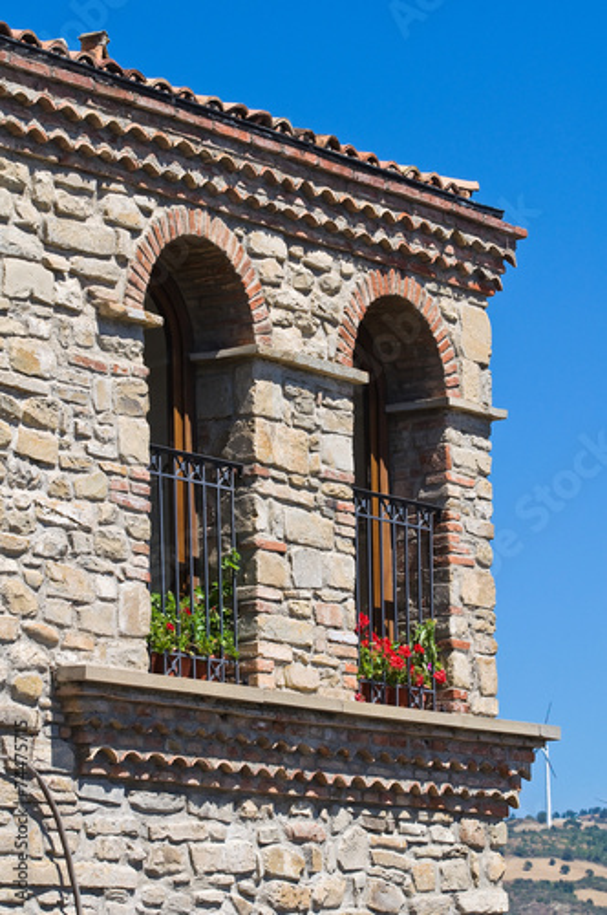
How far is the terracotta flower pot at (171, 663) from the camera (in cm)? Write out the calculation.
Opposite edges: (150, 663), (192, 666)
Physical span ≈ 27.1 cm
Span in pixels = √((192 - 150)² + (666 - 663)²) = 42 px
Focal length ≈ 2120 px
Distance from the camera = focal length × physical span / span in pixels = 2120 × 27.1 / 42 = 1367.9 cm
